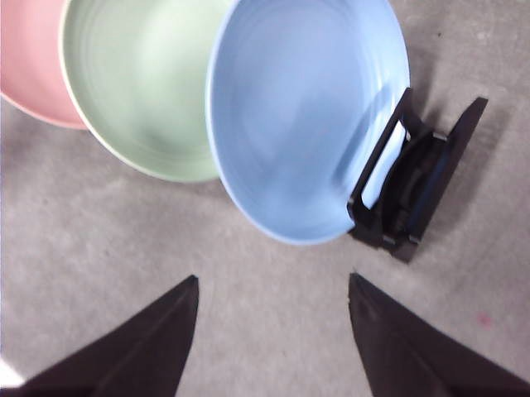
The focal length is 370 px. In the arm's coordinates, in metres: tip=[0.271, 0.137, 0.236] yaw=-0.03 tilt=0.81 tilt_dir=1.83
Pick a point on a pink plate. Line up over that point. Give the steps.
Pink plate: at (34, 86)
Going straight down, the gripper lands at: (343, 329)
Offset right in the picture ≈ -0.281 m
Offset up in the picture ≈ 0.226 m
Picture right, in the arm's axes = (cos(yaw), sin(yaw)) = (cos(-0.03), sin(-0.03)) = (1.000, -0.030)
Picture up, in the arm's axes = (-sin(yaw), cos(yaw)) = (0.030, 1.000)
Move = offset right * picture right + offset up * picture up = -0.281 * (1.000, -0.030) + 0.226 * (0.030, 1.000) = (-0.274, 0.234) m
Target = tip + move = (0.271, 0.137) + (-0.274, 0.234) = (-0.003, 0.371) m
Length of the move = sqrt((-0.274)^2 + 0.234^2) = 0.360 m
Lined up to begin with (within 0.02 m)? 0.360 >= 0.02, so no
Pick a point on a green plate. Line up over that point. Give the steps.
Green plate: at (135, 55)
Going straight down, the gripper lands at: (343, 329)
Offset right in the picture ≈ -0.150 m
Offset up in the picture ≈ 0.216 m
Picture right, in the arm's axes = (cos(yaw), sin(yaw)) = (cos(-0.03), sin(-0.03)) = (1.000, -0.030)
Picture up, in the arm's axes = (-sin(yaw), cos(yaw)) = (0.030, 1.000)
Move = offset right * picture right + offset up * picture up = -0.150 * (1.000, -0.030) + 0.216 * (0.030, 1.000) = (-0.144, 0.221) m
Target = tip + move = (0.271, 0.137) + (-0.144, 0.221) = (0.127, 0.358) m
Length of the move = sqrt((-0.144)^2 + 0.221^2) = 0.264 m
Lined up to begin with (within 0.02 m)? 0.264 >= 0.02, so no
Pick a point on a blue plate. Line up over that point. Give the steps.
Blue plate: at (310, 78)
Going straight down, the gripper lands at: (343, 329)
Offset right in the picture ≈ -0.003 m
Offset up in the picture ≈ 0.180 m
Picture right, in the arm's axes = (cos(yaw), sin(yaw)) = (cos(-0.03), sin(-0.03)) = (1.000, -0.030)
Picture up, in the arm's axes = (-sin(yaw), cos(yaw)) = (0.030, 1.000)
Move = offset right * picture right + offset up * picture up = -0.003 * (1.000, -0.030) + 0.180 * (0.030, 1.000) = (0.002, 0.180) m
Target = tip + move = (0.271, 0.137) + (0.002, 0.180) = (0.273, 0.317) m
Length of the move = sqrt(0.002^2 + 0.180^2) = 0.180 m
Lined up to begin with (within 0.02 m)? 0.180 >= 0.02, so no
